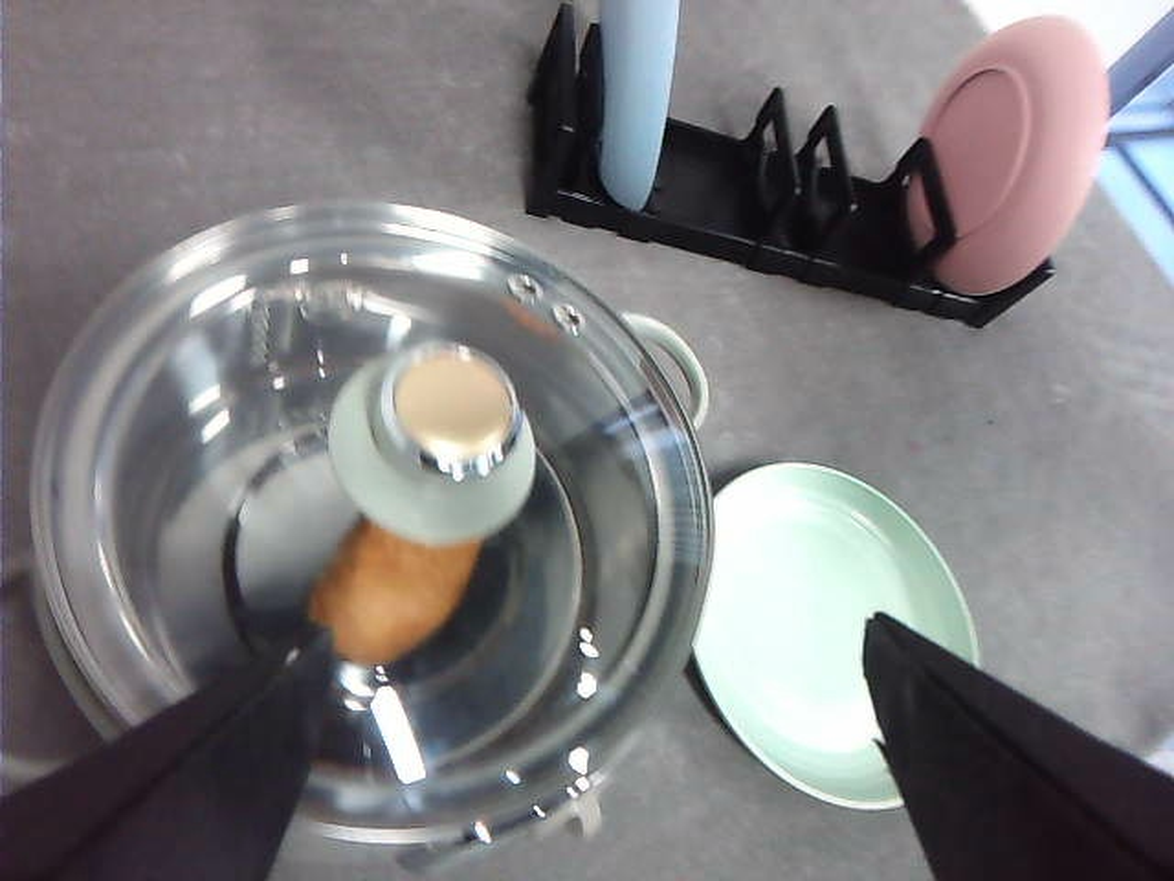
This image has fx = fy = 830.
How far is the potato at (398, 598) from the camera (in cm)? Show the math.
Real span ~ 5.6 cm
Opposite edges: (317, 583), (454, 609)
Span in the image = sqrt((454 - 317)**2 + (609 - 583)**2) = 139 px
Distance = focal length * real span / span in the image = 830 * 5.6 / 139 = 33.4 cm
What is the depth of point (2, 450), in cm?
39.3
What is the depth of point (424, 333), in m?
0.388
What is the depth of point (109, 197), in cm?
47.1
